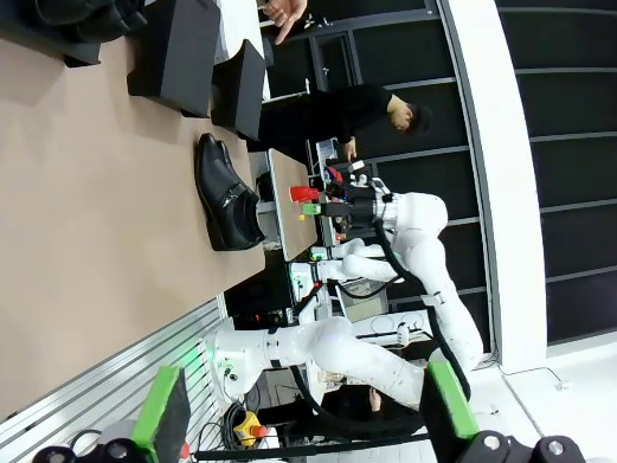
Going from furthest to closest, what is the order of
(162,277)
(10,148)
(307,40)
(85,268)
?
(307,40)
(162,277)
(85,268)
(10,148)

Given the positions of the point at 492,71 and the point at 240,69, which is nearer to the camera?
the point at 240,69

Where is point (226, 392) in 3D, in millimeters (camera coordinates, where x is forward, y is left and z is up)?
(1124, 229, -447)

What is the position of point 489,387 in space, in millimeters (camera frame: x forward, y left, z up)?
(4022, -1906, -1619)

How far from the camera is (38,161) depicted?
43.3cm

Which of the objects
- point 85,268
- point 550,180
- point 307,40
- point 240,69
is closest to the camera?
point 85,268

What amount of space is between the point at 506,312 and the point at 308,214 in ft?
9.299

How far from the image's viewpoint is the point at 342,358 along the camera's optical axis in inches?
39.41

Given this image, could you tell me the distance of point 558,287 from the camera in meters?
4.323

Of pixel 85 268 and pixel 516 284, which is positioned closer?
pixel 85 268

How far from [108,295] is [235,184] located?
0.460 meters

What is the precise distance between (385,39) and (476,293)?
3276 millimetres

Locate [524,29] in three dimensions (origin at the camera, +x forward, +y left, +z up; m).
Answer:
(4.154, -2.473, 2.369)

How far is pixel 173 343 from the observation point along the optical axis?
3.122 feet

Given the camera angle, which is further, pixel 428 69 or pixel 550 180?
pixel 428 69

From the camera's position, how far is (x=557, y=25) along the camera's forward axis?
4045mm

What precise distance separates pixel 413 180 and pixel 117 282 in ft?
15.381

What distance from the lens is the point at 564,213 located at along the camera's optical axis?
4.246 meters

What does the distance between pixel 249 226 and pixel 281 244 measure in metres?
1.185

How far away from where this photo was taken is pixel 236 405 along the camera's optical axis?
118.9cm

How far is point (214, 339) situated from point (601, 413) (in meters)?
3.636

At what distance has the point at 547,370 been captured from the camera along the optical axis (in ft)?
13.271

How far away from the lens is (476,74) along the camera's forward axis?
171.05 inches
